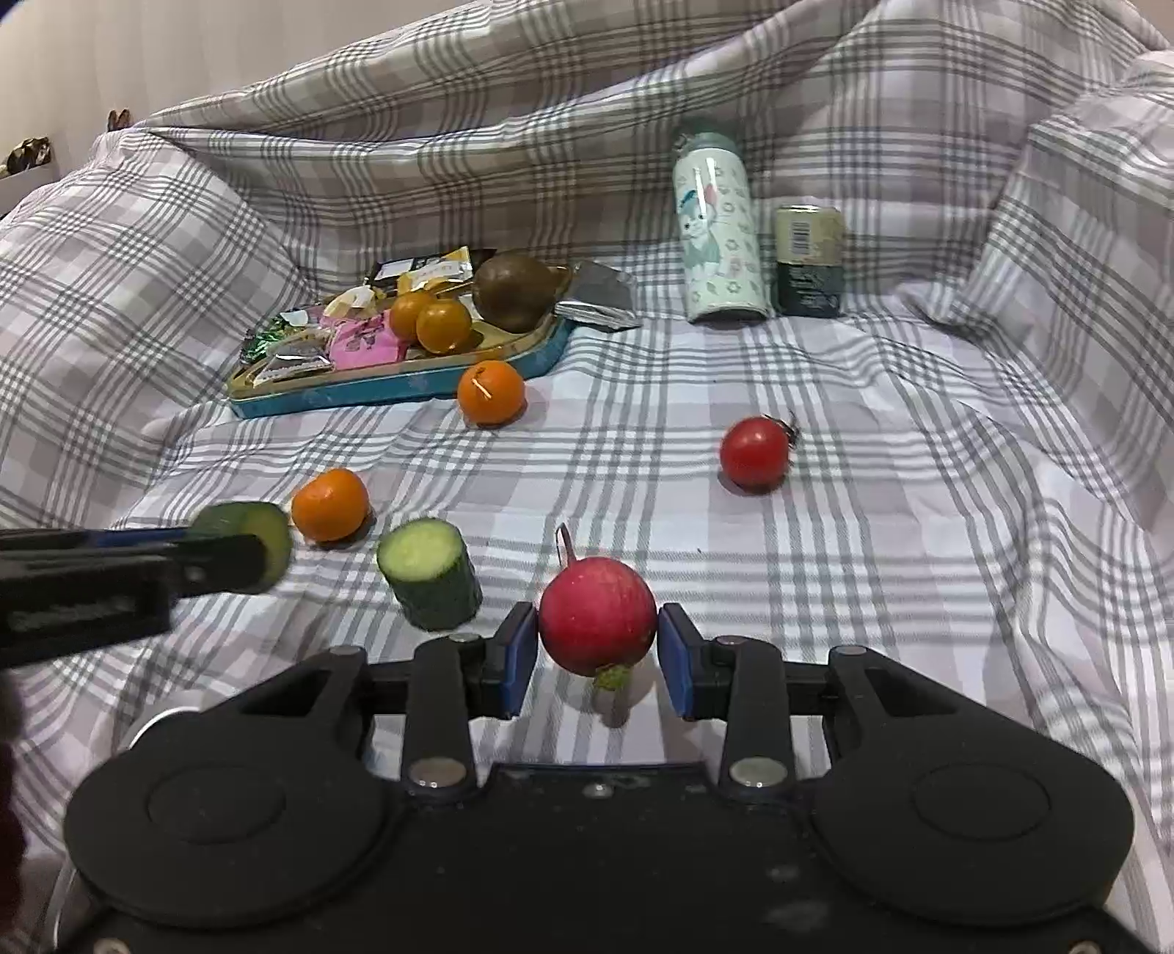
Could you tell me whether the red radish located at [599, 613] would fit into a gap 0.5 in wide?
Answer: no
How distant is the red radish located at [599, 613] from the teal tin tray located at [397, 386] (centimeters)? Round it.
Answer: A straight line from the teal tin tray located at [397, 386] to the red radish located at [599, 613] would be 30 cm long.
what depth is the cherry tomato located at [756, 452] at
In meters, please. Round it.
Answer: The camera sees the cherry tomato located at [756, 452] at a depth of 0.24 m.
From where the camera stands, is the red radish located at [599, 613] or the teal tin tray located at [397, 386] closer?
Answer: Between the red radish located at [599, 613] and the teal tin tray located at [397, 386], the one that comes first in depth is the red radish.
